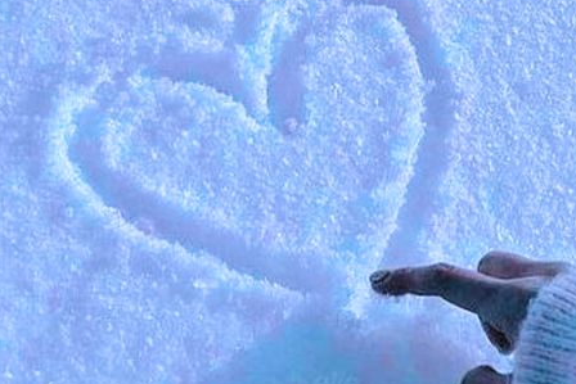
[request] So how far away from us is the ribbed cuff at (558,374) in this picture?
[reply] 106.4 centimetres
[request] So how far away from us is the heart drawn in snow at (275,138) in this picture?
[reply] 124.8 centimetres
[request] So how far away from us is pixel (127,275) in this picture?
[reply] 120.4 centimetres
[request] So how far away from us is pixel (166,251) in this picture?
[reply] 121.4 centimetres
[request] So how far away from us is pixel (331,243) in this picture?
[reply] 123.4 centimetres
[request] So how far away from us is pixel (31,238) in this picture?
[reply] 119.8 centimetres
